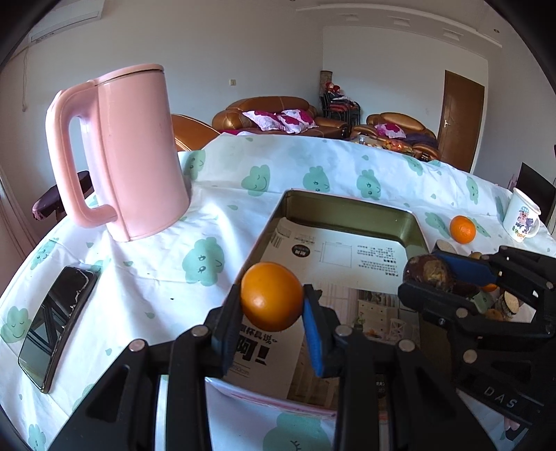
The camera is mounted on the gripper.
Question: Trimming the image upward from its lower edge, which of the orange at (271,295) or the pink kettle is the last to be trimmed off?
A. the orange
B. the pink kettle
Answer: B.

Question: Starting at the orange at (271,295) in the picture, which horizontal direction leads toward the pink kettle, left or right?
A. left
B. right
Answer: A.

Question: Cutting the print down the middle and keeping only the left piece, would you still have most of the pink kettle?
A. no
B. yes
Answer: B.

Question: If the pink kettle and the orange at (271,295) swapped places, would the pink kettle end up farther from the camera than it is now?
A. no
B. yes
Answer: A.

Question: To get the pink kettle sharp after focusing on the orange at (271,295), would the focus have to move farther out?
A. yes
B. no
Answer: A.

Question: Cutting away the image from the bottom up, is the orange at (271,295) gone before the pink kettle?
A. no
B. yes
Answer: B.

